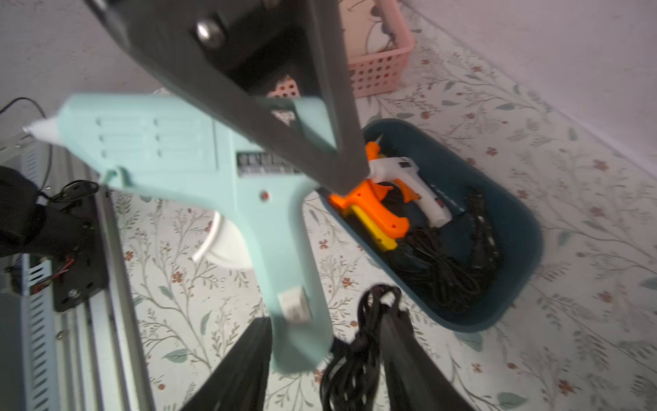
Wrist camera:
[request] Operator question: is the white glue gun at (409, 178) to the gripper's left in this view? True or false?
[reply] false
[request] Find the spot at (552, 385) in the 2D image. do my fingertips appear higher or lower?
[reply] higher
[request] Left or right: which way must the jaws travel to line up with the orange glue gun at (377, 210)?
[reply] right
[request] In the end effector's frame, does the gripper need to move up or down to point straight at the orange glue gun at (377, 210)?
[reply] down
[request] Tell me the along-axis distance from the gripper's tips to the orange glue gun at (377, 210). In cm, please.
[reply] around 19.3 cm
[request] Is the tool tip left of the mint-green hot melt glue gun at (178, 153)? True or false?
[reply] false
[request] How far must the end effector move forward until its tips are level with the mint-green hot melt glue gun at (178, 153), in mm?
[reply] around 16 mm
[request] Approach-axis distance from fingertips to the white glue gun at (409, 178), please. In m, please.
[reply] around 0.233 m
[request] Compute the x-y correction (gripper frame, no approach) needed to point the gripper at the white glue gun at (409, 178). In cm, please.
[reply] right 11.2 cm; down 2.6 cm
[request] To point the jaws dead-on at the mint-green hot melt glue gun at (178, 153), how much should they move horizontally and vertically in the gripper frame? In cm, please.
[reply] left 5.3 cm; up 6.6 cm
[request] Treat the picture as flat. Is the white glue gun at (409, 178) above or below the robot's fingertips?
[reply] above
